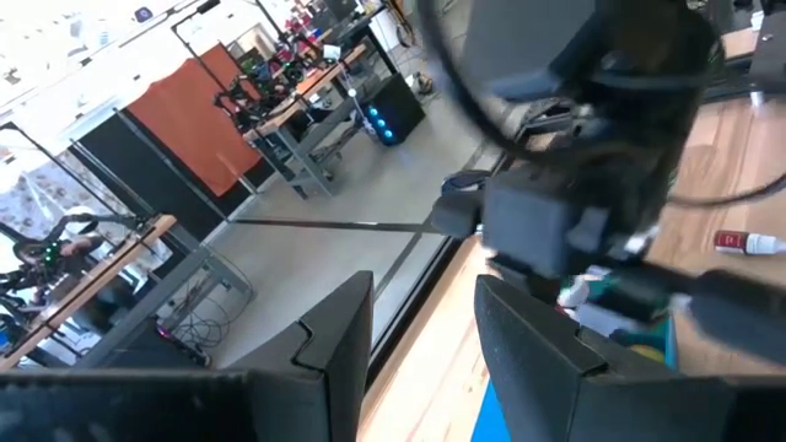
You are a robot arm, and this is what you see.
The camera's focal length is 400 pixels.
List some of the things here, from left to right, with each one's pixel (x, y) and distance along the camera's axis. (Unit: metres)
wooden workbench: [52, 317]; 2.150 m
black computer tower: [147, 345]; 2.530 m
orange cloth: [178, 108]; 4.114 m
wooden workbench: [317, 80]; 3.366 m
black computer tower: [392, 108]; 3.601 m
wooden workbench: [432, 387]; 0.432 m
small white red bottle: [737, 242]; 0.347 m

